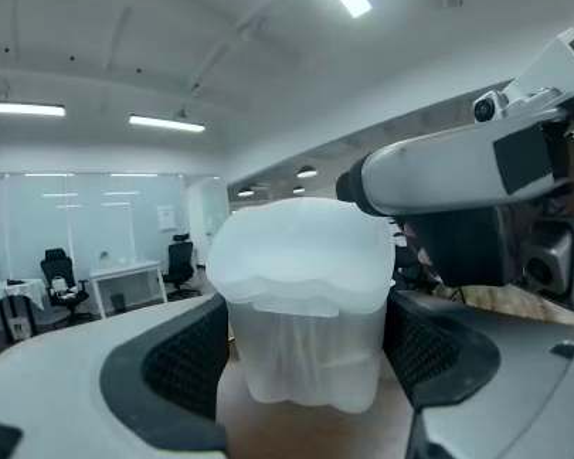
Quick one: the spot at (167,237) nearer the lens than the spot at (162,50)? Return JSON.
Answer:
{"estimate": false}
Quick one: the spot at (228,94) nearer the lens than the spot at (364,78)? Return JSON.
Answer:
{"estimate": false}
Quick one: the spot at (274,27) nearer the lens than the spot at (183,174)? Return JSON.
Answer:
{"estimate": true}
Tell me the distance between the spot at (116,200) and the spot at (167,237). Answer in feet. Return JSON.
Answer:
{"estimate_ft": 3.7}
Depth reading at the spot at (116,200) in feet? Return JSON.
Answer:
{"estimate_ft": 10.6}
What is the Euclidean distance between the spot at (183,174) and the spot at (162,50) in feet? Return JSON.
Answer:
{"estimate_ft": 8.0}
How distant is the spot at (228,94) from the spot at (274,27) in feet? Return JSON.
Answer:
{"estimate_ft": 5.7}
